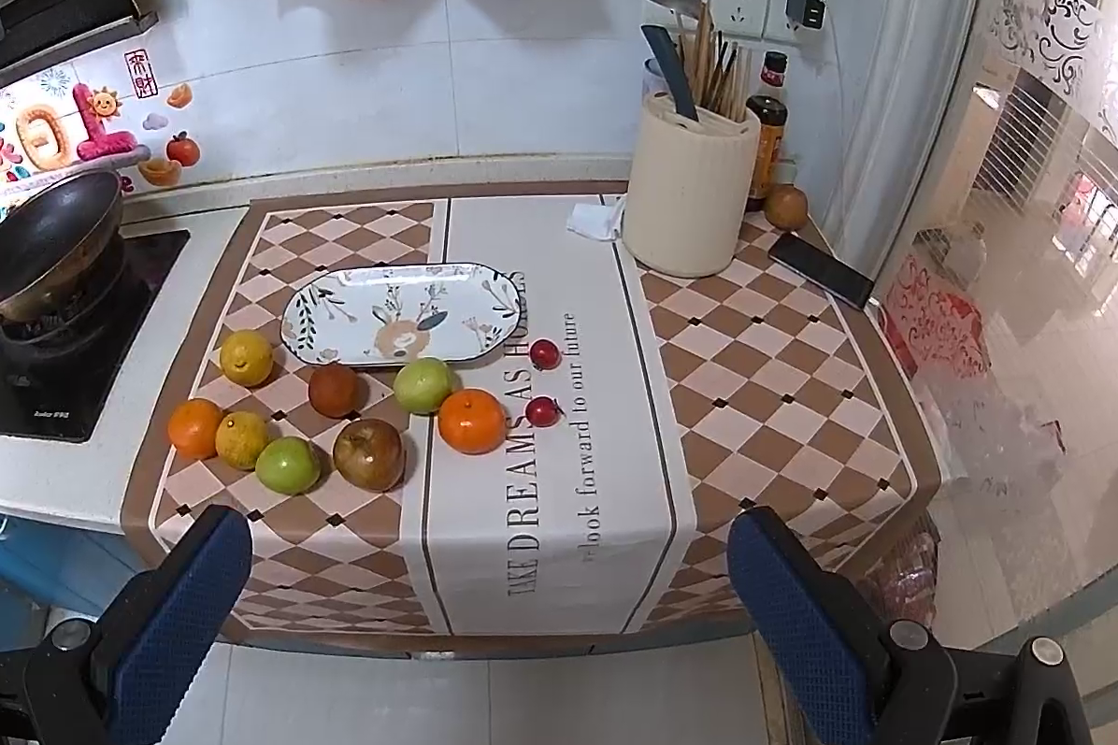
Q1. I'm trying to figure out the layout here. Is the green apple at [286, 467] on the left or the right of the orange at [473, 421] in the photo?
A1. left

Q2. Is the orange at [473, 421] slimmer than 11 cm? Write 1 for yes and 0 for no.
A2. 1

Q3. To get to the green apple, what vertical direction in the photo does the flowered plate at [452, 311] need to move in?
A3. down

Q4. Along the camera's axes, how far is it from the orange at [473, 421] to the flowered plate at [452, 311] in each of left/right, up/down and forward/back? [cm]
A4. left 2.7 cm, up 10.8 cm and forward 13.9 cm

